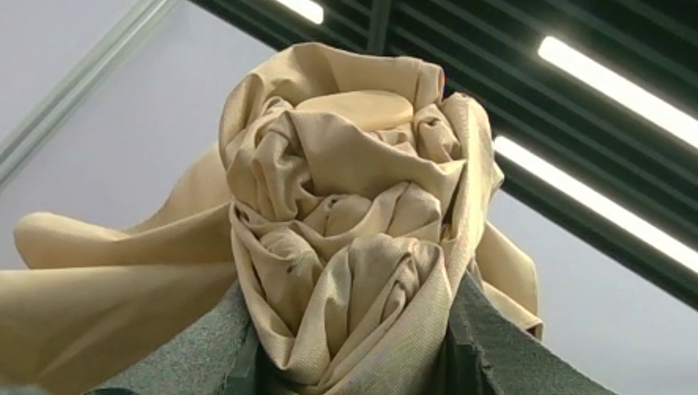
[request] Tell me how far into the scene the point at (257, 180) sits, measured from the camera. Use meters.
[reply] About 0.112 m.
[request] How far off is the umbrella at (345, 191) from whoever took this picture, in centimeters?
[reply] About 11.1 cm.
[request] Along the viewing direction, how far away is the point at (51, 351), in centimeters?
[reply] About 13.5 cm.
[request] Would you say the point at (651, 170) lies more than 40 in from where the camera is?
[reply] Yes.
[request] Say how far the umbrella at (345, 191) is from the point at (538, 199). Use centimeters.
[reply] About 301.6 cm.
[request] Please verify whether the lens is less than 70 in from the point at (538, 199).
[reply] No.
